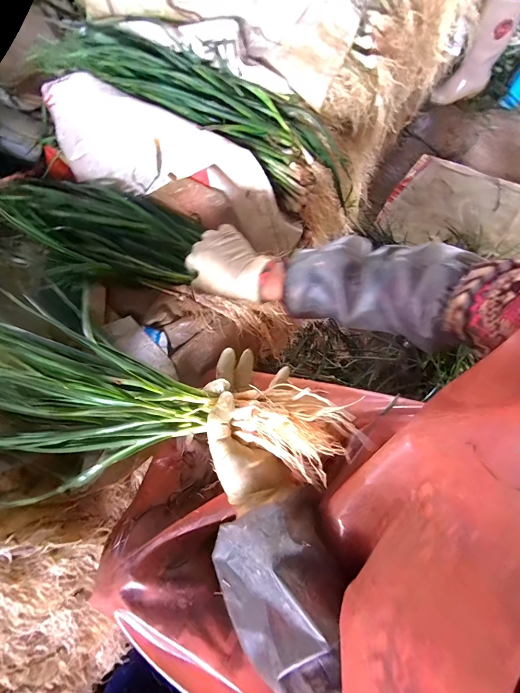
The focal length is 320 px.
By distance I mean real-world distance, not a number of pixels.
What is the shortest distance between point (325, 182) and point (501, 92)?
4.661ft

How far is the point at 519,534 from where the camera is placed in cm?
16.0

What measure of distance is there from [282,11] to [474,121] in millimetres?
1277

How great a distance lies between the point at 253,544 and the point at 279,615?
2.37 inches

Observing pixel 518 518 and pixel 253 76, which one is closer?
pixel 518 518

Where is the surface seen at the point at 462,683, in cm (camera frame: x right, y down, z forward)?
(9.4, 15.6, 14.9)

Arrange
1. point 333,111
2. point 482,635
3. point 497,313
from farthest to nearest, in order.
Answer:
1. point 333,111
2. point 497,313
3. point 482,635

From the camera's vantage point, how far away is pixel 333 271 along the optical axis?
1.170ft

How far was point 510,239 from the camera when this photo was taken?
3.544ft

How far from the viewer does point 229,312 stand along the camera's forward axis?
1.751 feet

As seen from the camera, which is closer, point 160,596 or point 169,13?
point 160,596

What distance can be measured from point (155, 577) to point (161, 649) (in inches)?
2.77

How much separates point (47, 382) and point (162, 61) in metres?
0.481

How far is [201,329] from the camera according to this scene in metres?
0.525

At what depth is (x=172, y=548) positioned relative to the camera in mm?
347

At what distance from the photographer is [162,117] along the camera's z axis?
47.6 centimetres

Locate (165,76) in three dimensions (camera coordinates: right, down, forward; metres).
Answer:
(-0.139, -0.399, 0.476)

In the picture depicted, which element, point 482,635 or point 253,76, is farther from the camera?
point 253,76

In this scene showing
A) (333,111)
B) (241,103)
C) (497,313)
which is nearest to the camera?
(497,313)

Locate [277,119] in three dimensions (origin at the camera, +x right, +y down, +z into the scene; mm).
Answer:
(28, -360, 510)

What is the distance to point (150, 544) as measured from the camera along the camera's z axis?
33.6 centimetres

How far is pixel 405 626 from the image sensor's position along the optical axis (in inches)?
7.35

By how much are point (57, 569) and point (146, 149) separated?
580 millimetres
